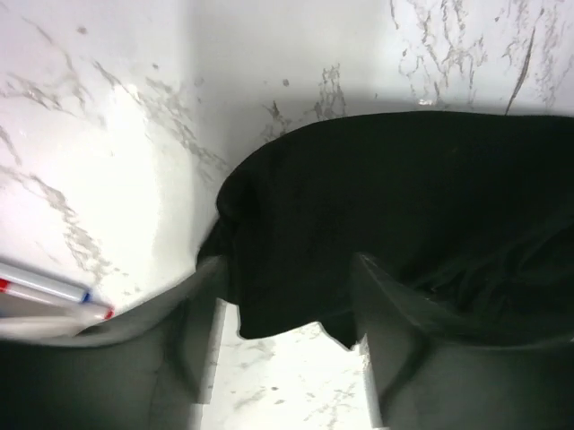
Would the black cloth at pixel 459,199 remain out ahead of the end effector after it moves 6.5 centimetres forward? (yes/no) Yes
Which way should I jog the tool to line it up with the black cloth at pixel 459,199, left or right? Right
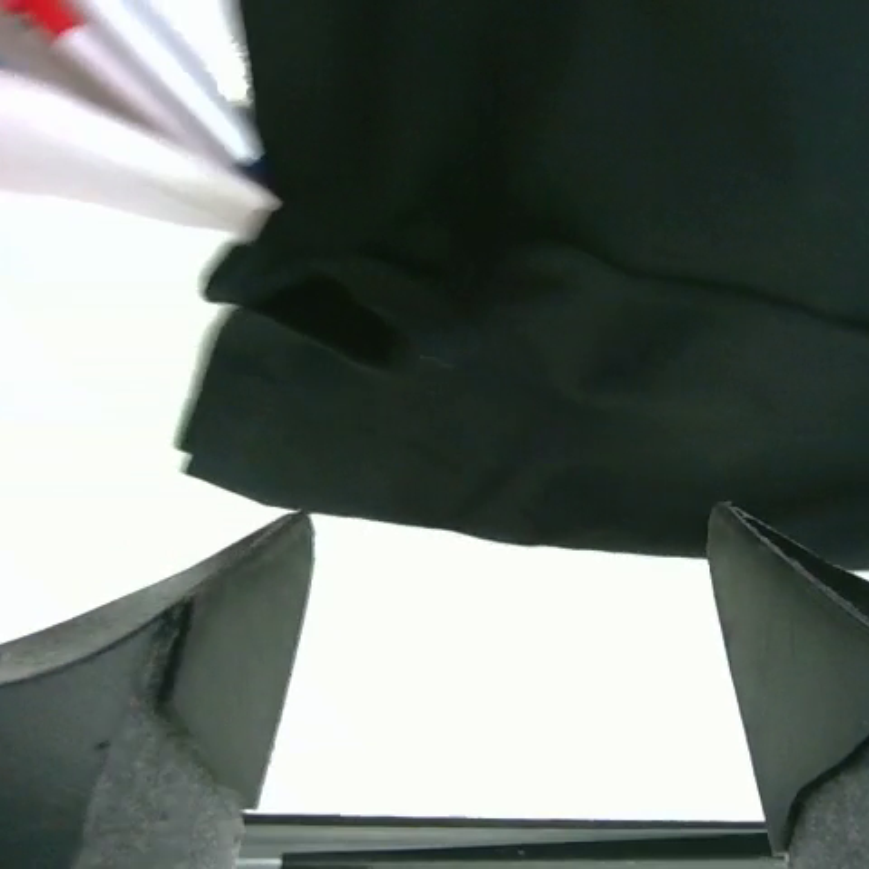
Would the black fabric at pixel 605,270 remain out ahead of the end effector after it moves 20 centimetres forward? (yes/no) No
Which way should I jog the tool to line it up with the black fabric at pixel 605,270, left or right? Right
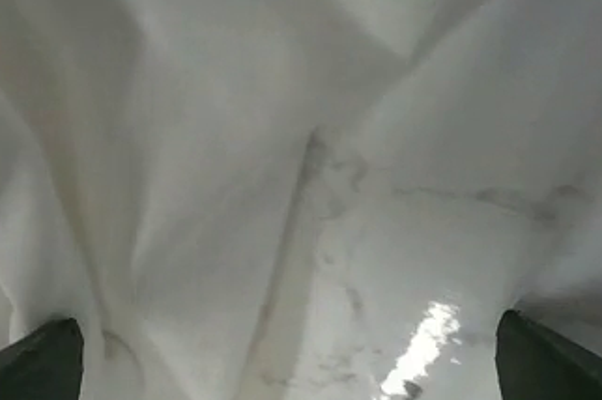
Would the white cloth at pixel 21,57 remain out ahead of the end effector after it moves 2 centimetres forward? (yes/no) Yes
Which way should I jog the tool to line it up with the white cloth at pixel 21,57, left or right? Left
